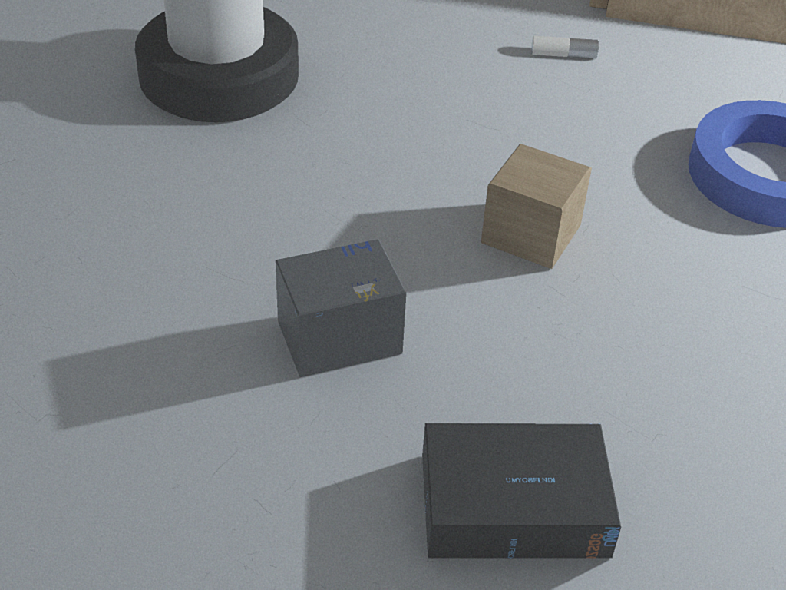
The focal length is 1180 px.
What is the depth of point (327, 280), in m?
0.643
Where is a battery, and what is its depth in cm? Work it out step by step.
Location: (565, 47)
Edge pixels: (532, 45), (598, 49)
Size in the image = √((598 − 532)² + (49 − 45)²) = 66 px
Actual size ≈ 5.1 cm
Depth = focal length × actual size ÷ size in the image = 1180 × 5.1 ÷ 66 = 91.2 cm
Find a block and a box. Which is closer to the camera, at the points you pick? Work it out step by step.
Block: pixel (535, 205), depth ≈ 70.4 cm
Box: pixel (518, 491), depth ≈ 57.3 cm
Comparison: 57.3 < 70.4
Closer to the camera: box
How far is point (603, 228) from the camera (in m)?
0.761
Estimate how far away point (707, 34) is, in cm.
93.8
